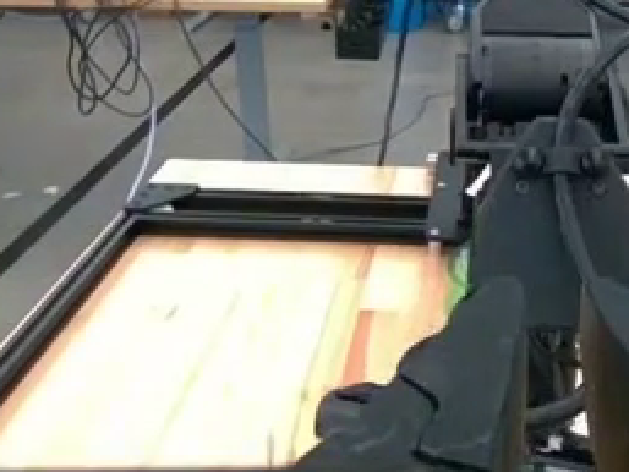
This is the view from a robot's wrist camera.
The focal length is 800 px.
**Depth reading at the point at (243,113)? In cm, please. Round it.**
255 centimeters

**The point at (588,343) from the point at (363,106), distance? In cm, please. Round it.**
313 centimeters

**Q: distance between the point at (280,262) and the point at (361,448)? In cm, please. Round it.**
72 centimeters

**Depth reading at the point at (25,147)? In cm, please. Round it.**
313 centimeters

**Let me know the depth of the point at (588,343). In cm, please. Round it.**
10 centimeters

